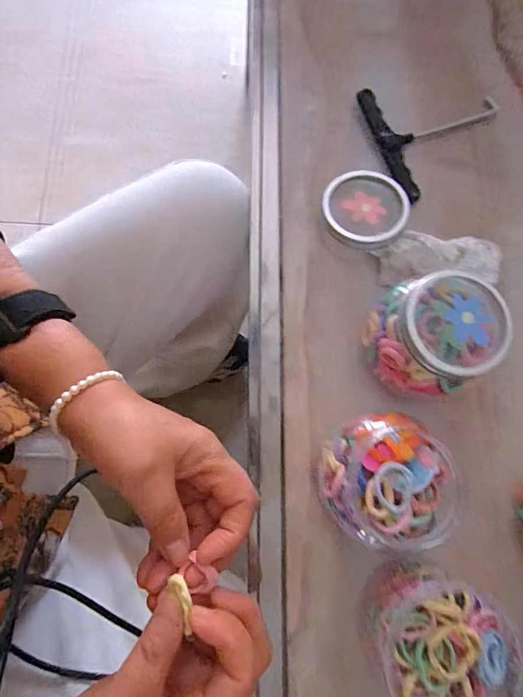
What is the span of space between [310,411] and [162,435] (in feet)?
0.430

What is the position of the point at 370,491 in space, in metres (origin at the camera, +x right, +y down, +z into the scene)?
(0.065, 0.086, 0.244)

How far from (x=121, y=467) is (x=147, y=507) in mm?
24

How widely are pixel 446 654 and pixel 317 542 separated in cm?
9.6

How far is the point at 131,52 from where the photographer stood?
925 millimetres

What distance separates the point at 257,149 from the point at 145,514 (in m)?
0.313

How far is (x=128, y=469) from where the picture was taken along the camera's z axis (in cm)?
20.5

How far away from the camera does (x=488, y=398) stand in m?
0.332

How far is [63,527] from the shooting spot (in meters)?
0.365

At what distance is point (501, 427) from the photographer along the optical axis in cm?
33.1

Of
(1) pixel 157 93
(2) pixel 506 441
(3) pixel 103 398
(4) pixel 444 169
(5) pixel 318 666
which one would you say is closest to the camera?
(3) pixel 103 398

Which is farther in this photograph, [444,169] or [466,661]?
[444,169]

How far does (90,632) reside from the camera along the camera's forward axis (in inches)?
13.63

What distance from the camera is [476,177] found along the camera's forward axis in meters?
0.369

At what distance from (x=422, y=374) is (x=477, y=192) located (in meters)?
0.206

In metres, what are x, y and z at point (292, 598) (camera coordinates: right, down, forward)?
(0.021, 0.175, 0.284)

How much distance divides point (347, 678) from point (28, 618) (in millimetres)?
262

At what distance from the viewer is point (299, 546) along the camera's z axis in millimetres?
294

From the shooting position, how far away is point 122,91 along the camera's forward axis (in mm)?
892

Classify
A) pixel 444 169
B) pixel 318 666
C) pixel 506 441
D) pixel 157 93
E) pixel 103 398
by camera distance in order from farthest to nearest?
1. pixel 157 93
2. pixel 444 169
3. pixel 506 441
4. pixel 318 666
5. pixel 103 398

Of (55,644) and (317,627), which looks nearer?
(317,627)

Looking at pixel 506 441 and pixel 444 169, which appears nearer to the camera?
pixel 506 441

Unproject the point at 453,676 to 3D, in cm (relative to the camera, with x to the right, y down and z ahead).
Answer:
(11.0, 18.8, 23.2)
